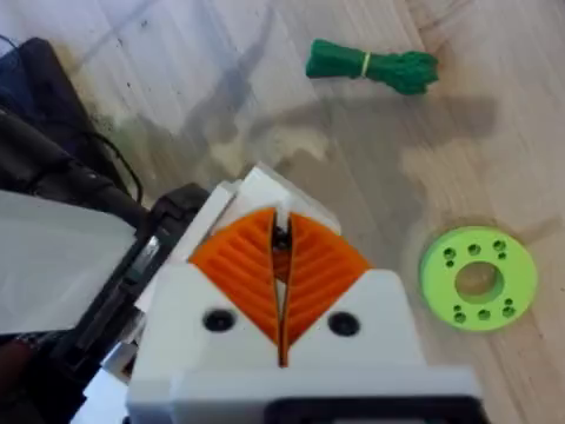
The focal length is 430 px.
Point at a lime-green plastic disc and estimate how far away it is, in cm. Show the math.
Location: (482, 311)
Opposite edges: (478, 226), (478, 330)
Apparent size = 330 - 226 = 104 px
True size: about 8.9 cm
Depth = focal length * true size / apparent size = 430 * 8.9 / 104 = 36.8 cm
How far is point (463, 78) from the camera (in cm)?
33.6
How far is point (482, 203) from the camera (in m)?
0.353
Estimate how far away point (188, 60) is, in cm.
37.0
